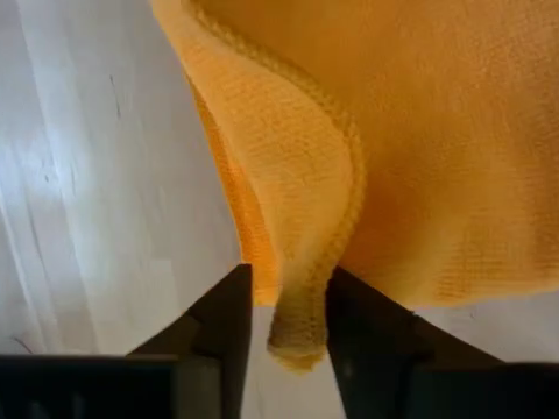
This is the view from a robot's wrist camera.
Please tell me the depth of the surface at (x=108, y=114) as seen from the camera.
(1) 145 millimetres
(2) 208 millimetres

(2) 208 millimetres

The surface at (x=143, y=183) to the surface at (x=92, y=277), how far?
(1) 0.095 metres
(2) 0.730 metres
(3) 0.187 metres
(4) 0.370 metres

(1) 0.095 metres

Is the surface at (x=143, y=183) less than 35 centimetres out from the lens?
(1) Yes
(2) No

(1) Yes

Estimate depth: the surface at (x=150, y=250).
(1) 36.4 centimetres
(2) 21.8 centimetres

(2) 21.8 centimetres

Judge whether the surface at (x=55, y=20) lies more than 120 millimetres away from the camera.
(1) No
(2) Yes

(2) Yes

